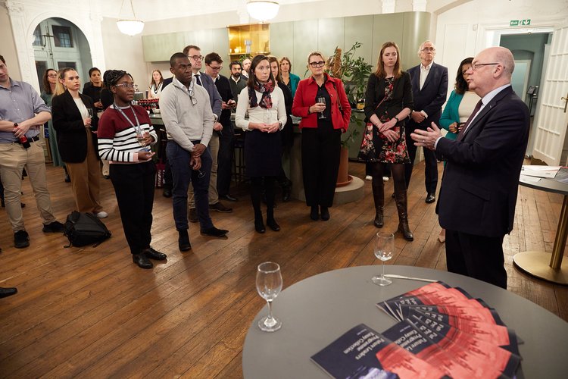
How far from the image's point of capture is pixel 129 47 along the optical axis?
939cm

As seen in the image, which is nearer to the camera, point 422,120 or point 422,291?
point 422,291

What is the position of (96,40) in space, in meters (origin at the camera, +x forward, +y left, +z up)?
(8.63, 4.30, 3.41)

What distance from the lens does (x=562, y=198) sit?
4.76 meters

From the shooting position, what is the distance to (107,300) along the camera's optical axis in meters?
2.61

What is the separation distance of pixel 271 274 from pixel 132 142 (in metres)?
1.91

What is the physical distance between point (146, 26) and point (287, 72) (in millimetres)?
6116

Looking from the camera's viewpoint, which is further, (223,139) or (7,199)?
(223,139)

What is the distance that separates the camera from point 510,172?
1.83 m

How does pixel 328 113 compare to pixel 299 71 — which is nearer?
pixel 328 113

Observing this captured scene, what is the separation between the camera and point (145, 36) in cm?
947

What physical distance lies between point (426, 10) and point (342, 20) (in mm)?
1437

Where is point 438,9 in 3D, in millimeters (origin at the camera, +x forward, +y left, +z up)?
(6484, -2667, 3097)

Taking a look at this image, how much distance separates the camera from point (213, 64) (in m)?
4.11

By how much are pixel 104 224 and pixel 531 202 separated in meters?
4.94

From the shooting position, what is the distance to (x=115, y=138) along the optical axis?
2.68m

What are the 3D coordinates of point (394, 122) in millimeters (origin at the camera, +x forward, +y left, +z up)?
(3406, -1003, 606)

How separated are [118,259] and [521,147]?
304 centimetres

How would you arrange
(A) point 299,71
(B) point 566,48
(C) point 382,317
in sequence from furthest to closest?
(A) point 299,71, (B) point 566,48, (C) point 382,317

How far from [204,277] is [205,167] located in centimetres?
97

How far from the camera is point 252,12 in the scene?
6.36 metres

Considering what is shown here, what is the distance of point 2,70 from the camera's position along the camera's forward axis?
314 centimetres

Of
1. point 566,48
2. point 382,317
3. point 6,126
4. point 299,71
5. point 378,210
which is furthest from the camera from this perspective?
point 299,71
